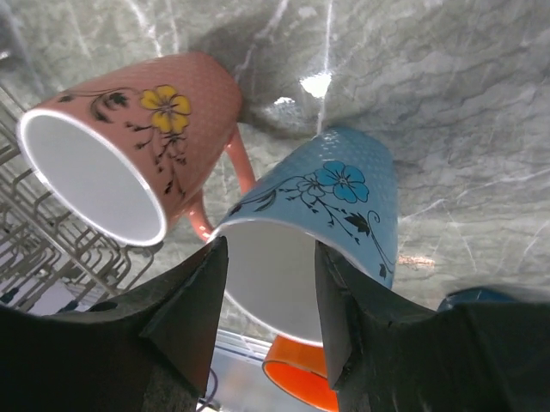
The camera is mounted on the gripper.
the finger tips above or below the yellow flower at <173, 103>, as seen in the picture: Below
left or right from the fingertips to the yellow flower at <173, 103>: Left
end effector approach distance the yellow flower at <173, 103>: 5.6 centimetres
